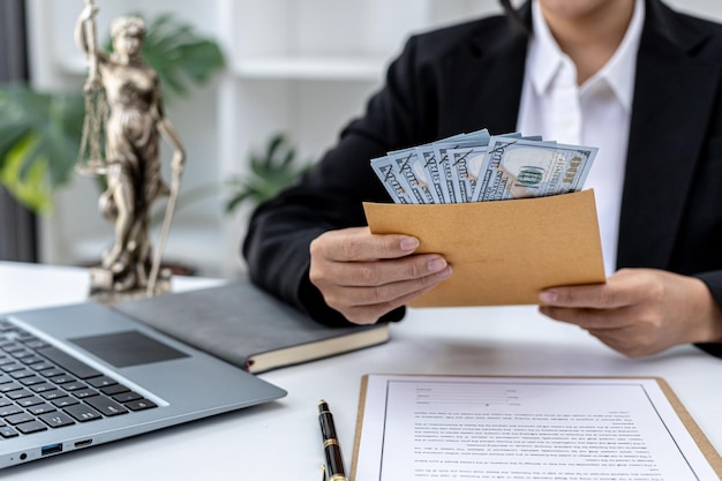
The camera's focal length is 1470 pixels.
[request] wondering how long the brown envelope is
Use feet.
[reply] Approximately 0.7 ft
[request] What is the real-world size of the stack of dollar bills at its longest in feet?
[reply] Approximately 0.6 ft
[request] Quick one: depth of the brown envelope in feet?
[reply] Approximately 4.4 ft
